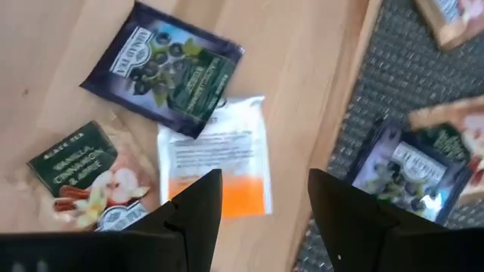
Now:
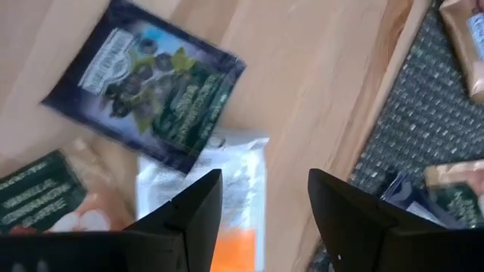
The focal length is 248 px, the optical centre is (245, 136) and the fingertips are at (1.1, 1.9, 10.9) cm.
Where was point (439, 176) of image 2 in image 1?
[423, 119]
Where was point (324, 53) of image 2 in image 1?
[303, 26]
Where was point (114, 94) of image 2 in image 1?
[136, 77]
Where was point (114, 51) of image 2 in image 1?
[137, 43]
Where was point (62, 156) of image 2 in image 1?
[96, 126]
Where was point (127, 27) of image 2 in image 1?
[146, 25]
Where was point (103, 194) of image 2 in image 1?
[130, 155]
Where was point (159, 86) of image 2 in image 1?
[173, 68]
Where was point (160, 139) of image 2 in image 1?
[174, 110]
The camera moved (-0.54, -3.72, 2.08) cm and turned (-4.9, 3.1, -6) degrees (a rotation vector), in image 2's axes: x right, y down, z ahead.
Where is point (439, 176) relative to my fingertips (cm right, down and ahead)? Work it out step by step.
In image 1: (423, 119)
Lens distortion: small
With the camera's turn undone = (423, 119) rotated by (4.9, -3.1, 6) degrees = (406, 116)
Disparity in y = 116 - 176 = -60 px
Pixels from centre = 116 - 136 = -20 px
Depth = (focal length · move down - pixels from centre · move ahead) / disparity = (248 · (-3.72) - (-20) · 2.08) / (-60) = (-922.56 - (-41.6)) / (-60) = -880.96 / (-60) = 14.7 cm
Right of the camera ≈ 11.7 cm
Down from the camera ≈ 2.4 cm
Offset = (right, down, depth) - fingertips = (11.7, 2.4, 14.7) - (1.1, 1.9, 10.9) = (10.6, 0.5, 3.8) cm
Would the fingertips close on that exact spot? no
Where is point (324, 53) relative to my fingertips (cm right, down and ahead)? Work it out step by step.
In image 1: (303, 26)
Lens distortion: small
With the camera's turn undone = (303, 26) rotated by (4.9, -3.1, 6) degrees = (304, 7)
Disparity in y = 7 - 53 = -46 px
Pixels from centre = 7 - 136 = -129 px
Depth = (focal length · move down - pixels from centre · move ahead) / disparity = (248 · (-3.72) - (-129) · 2.08) / (-46) = (-922.56 - (-268.32)) / (-46) = -654.24 / (-46) = 14.2 cm
Right of the camera = (x - centre x) · depth / focal length = (324 - 245) · 14.2 / 248 = 4.5 cm
Down from the camera = (y - centre y) · depth / focal length = (53 - 136) · 14.2 / 248 = -4.8 cm
Offset = (right, down, depth) - fingertips = (4.5, -4.8, 14.2) - (1.1, 1.9, 10.9) = (3.4, -6.7, 3.3) cm
Would the fingertips close on that exact spot? no
